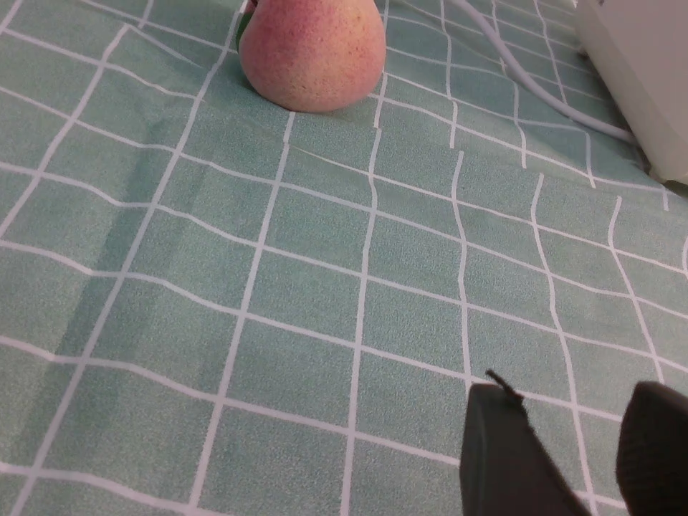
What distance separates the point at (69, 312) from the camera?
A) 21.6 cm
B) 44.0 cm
A
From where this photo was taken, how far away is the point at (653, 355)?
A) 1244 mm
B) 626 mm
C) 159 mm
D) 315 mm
D
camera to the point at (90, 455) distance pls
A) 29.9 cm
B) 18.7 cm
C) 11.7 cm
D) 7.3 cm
B
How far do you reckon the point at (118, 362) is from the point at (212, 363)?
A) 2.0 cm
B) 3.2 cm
B
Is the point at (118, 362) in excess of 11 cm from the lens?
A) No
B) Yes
B
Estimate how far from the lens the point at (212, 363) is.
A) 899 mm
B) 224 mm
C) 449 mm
B
